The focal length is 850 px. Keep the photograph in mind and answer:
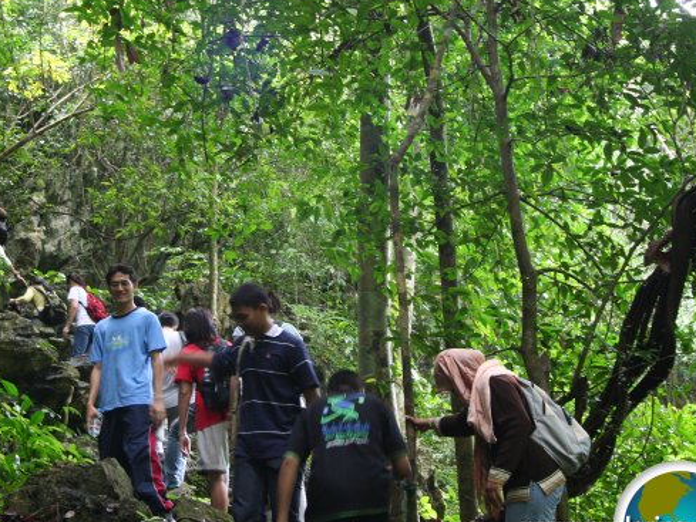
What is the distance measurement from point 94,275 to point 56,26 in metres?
6.47

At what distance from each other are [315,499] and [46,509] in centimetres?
238

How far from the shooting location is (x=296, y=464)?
16.0ft

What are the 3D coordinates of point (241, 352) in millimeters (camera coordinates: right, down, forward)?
(-725, 616, 5753)

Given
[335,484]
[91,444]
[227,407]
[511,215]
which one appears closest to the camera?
[335,484]

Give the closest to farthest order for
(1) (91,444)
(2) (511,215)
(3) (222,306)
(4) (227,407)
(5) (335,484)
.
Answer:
(5) (335,484)
(2) (511,215)
(4) (227,407)
(1) (91,444)
(3) (222,306)

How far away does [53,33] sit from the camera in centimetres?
2067

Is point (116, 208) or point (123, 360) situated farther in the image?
point (116, 208)

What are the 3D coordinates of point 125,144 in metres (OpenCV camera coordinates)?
(-5.44, -2.86, 20.55)

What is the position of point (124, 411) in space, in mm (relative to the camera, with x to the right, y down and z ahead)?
(-1775, 1197, 6707)

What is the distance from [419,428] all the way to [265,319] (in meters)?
1.22

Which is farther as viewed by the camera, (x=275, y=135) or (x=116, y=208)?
(x=116, y=208)

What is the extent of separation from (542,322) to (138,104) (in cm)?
848

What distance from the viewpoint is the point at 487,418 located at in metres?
4.78

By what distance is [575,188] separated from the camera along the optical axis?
7.59 meters

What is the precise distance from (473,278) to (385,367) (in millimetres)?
1410

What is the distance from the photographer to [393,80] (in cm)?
851

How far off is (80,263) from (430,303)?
53.4 ft

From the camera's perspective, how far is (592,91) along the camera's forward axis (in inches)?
253

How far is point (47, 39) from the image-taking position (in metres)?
19.5

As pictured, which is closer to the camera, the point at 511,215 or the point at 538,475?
the point at 538,475

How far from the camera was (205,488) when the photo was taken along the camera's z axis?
11338 mm

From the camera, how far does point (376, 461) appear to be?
4796 millimetres
